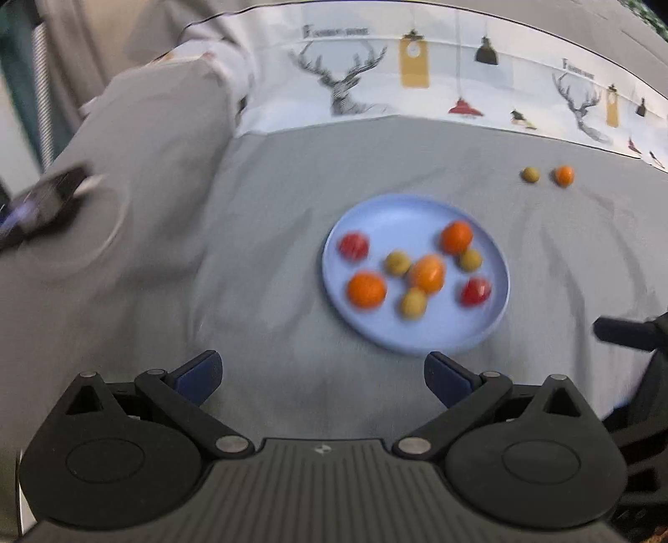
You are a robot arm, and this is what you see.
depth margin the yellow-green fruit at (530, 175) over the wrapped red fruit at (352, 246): 8.4 centimeters
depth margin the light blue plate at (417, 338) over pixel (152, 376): 19.1 centimeters
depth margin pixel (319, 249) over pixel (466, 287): 5.4 centimeters
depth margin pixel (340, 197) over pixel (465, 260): 8.2 centimeters
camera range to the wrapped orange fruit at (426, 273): 29.0 centimeters
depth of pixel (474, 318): 28.7 centimeters
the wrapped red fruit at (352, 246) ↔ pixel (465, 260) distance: 12.6 centimeters
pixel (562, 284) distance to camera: 30.3 centimeters
